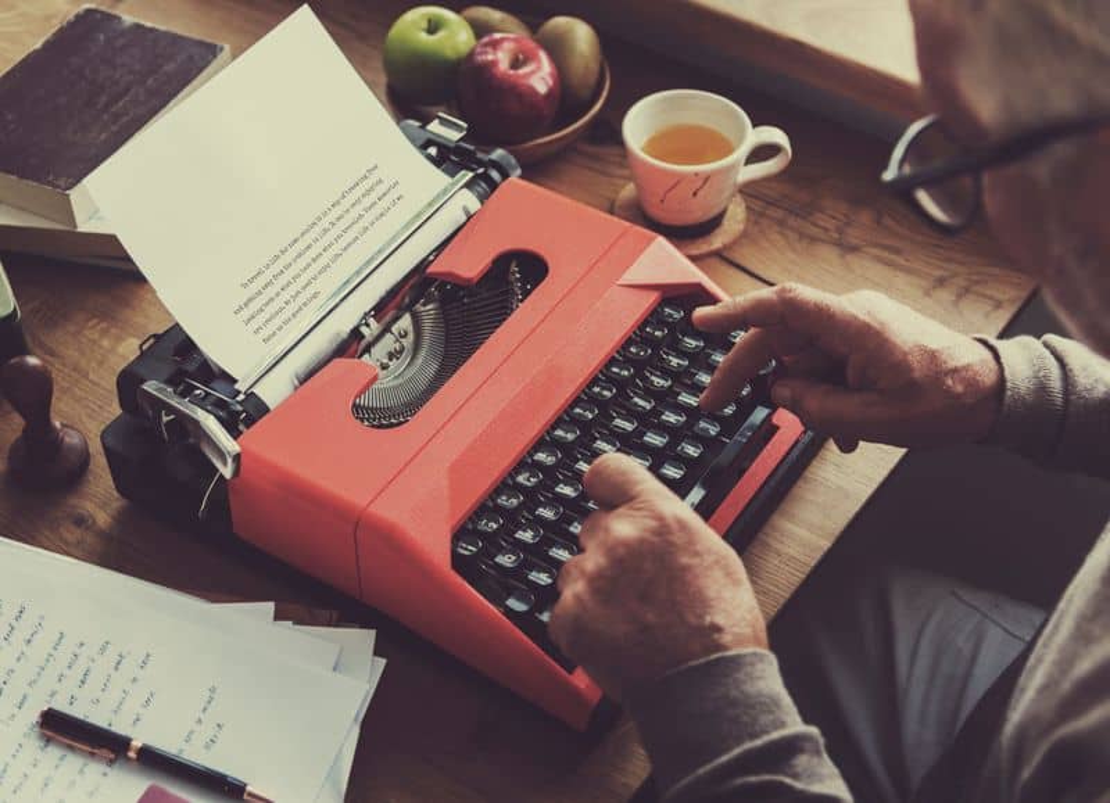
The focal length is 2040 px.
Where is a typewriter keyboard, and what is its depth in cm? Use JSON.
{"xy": [591, 430], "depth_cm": 125.6}
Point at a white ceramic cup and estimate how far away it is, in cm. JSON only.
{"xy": [697, 180], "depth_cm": 137.7}
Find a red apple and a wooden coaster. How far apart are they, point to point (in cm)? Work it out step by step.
Red apple: pixel (508, 89), depth ≈ 141.7 cm
Wooden coaster: pixel (687, 243), depth ≈ 141.7 cm
Offset in the image plane ≈ 16.4 cm
Depth offset = 141.7 − 141.7 = 0.0 cm
Distance = √(offset in the image plane² + depth offset²) = √(16.4² + 0.0²) = 16.4 cm
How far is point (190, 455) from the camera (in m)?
1.232
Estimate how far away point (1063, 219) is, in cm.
98.5
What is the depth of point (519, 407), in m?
1.242
